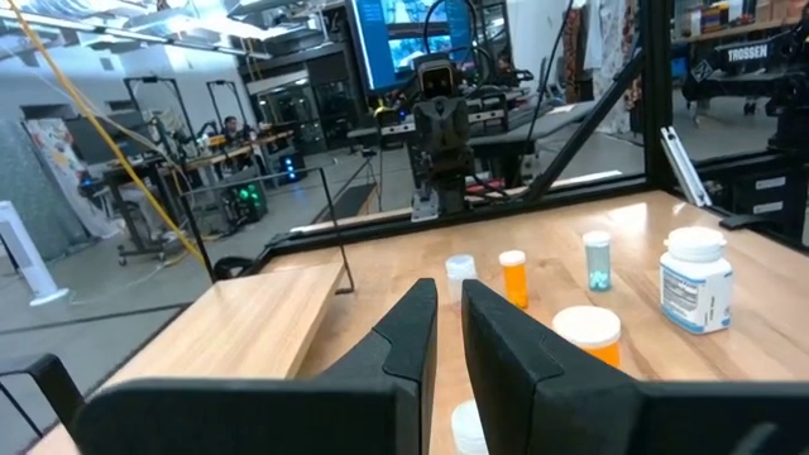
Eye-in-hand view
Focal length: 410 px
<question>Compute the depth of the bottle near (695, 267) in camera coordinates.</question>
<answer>The depth is 33.8 centimeters.</answer>
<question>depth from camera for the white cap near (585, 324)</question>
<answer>Estimated at 28.8 centimeters.</answer>
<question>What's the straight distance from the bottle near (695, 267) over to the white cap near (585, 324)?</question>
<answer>Estimated: 13.0 centimeters.</answer>
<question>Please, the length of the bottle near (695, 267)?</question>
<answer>I'd guess 9.1 centimeters.</answer>
